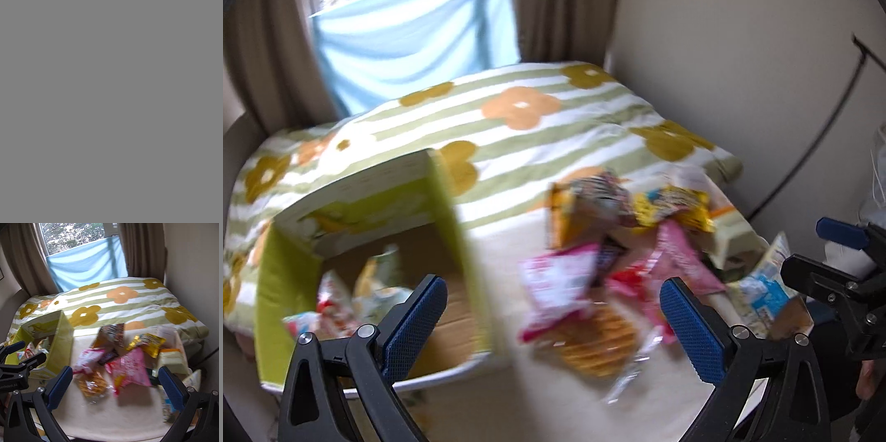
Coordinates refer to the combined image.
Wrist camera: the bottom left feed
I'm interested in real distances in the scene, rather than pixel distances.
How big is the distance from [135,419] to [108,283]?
46.06 inches

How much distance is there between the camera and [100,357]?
0.320 m

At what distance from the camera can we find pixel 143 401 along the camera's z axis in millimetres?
231

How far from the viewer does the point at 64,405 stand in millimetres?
255

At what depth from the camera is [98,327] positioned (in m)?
0.698

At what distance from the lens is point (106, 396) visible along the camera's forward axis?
0.855ft

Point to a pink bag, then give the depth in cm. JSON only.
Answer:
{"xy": [131, 369], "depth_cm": 24.4}

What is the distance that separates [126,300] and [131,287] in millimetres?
229

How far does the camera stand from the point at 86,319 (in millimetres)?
769

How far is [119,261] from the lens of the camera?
117.7cm

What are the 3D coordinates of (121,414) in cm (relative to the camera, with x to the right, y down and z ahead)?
(3.1, 22.6, 21.8)

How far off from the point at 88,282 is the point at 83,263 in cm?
31.3

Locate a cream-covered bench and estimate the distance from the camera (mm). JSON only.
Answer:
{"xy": [114, 413], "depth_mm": 223}

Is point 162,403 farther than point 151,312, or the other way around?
point 151,312

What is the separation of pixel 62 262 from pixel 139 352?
5.040 ft

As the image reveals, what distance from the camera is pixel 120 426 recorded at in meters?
0.193

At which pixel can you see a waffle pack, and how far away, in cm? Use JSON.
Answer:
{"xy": [92, 384], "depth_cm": 26.6}

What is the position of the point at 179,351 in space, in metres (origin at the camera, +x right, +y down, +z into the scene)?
(0.208, 0.055, 0.254)

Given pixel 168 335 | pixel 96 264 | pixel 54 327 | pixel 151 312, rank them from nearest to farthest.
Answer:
pixel 168 335 → pixel 54 327 → pixel 151 312 → pixel 96 264

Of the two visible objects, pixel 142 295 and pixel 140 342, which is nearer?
pixel 140 342
